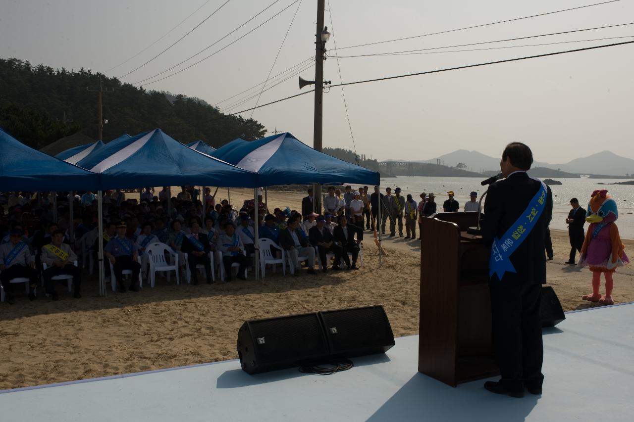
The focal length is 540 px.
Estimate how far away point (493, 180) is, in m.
4.164
